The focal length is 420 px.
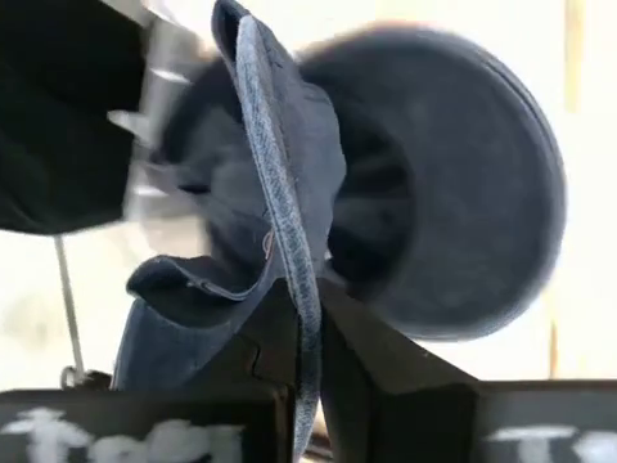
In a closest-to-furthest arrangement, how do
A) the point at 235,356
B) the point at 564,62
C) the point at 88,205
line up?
the point at 235,356
the point at 564,62
the point at 88,205

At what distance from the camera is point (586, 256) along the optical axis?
32.4 cm

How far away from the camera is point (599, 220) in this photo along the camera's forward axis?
1.038 ft

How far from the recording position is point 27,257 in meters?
2.294

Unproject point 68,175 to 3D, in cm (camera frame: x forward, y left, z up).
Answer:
(68.4, 41.6, 9.7)

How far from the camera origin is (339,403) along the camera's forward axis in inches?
3.08

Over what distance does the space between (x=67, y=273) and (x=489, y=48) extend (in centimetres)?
237.5

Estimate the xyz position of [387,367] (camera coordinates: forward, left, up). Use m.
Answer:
(0.064, -0.012, -0.020)

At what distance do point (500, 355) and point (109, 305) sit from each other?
2074mm

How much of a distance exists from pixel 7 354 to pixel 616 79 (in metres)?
3.318

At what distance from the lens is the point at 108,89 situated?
2.382 ft

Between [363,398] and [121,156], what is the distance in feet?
2.687

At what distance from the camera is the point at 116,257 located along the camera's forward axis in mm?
1960

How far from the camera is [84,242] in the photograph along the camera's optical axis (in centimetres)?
205.5

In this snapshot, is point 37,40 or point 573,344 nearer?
point 573,344

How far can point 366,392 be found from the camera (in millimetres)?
63

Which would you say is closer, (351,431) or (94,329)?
(351,431)

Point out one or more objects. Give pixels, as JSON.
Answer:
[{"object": "round crown", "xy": [453, 193]}]
